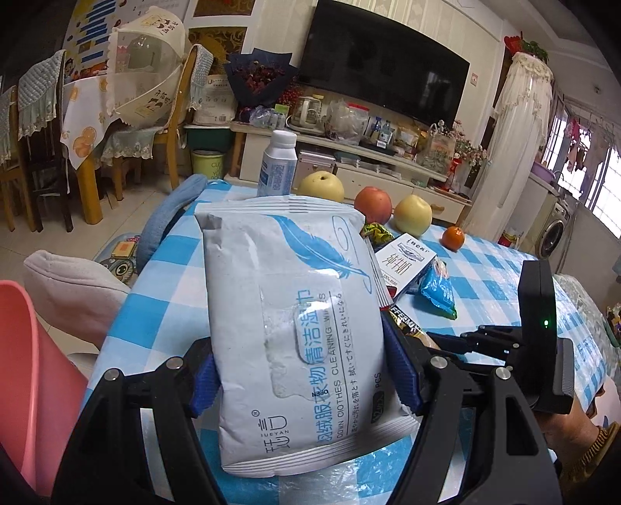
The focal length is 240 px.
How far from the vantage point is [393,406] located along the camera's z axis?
0.293 ft

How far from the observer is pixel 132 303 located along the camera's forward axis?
7.34 inches

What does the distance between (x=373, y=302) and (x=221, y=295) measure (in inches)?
2.56

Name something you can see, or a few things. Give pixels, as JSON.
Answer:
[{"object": "pink bin", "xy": [23, 369]}]

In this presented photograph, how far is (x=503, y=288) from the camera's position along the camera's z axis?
376mm

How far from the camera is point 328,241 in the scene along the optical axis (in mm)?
108

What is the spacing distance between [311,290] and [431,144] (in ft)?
5.484

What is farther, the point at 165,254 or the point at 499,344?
the point at 165,254

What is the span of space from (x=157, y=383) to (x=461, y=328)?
0.334 meters

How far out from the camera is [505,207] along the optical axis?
4.513ft

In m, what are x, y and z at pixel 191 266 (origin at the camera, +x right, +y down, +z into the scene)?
(-0.132, 0.015, 0.251)

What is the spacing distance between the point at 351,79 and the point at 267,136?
27.91 inches

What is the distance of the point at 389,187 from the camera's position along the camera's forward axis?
4.654 ft

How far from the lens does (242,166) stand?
1.296 m

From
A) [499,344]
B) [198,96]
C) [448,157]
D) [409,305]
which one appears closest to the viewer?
[499,344]

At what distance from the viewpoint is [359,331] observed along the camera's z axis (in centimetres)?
9.3

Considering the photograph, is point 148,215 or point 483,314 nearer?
point 483,314

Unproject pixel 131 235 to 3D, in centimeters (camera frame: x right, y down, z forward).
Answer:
(-48.4, -4.8, 52.6)
